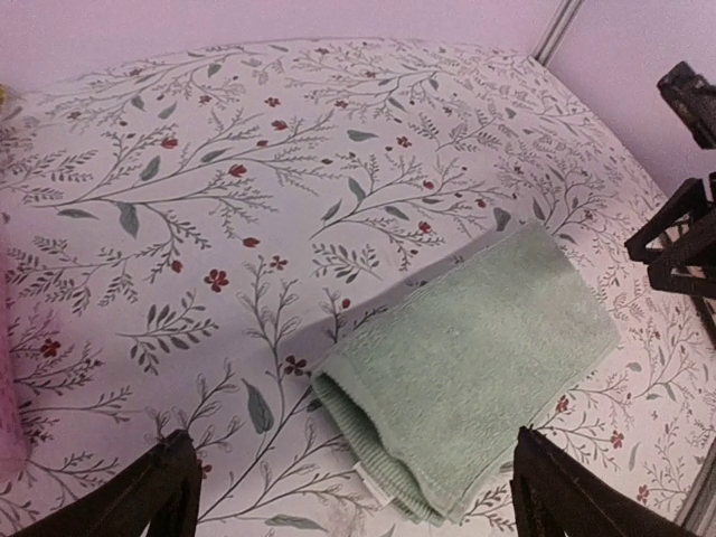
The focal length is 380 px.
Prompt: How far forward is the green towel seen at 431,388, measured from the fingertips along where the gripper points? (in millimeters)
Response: 106 millimeters.

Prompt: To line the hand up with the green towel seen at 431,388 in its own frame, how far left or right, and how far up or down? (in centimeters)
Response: Right by 4.6 centimeters, down by 7.9 centimeters.

